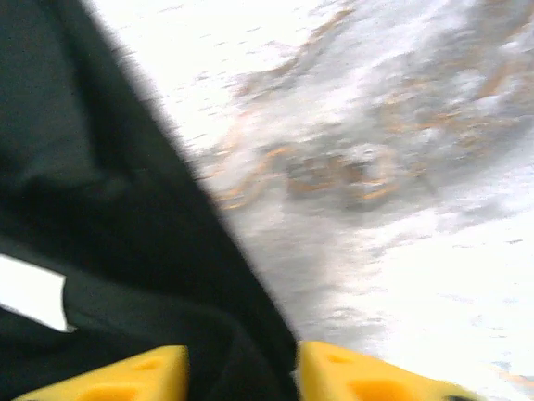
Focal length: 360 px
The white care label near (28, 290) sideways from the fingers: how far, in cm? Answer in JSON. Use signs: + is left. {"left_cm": 7.9}
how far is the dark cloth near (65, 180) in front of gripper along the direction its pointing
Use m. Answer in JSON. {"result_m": 0.066}
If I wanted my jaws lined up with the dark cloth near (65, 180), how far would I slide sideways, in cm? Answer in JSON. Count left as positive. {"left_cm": 6.9}
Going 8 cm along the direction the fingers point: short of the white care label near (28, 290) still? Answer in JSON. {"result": false}
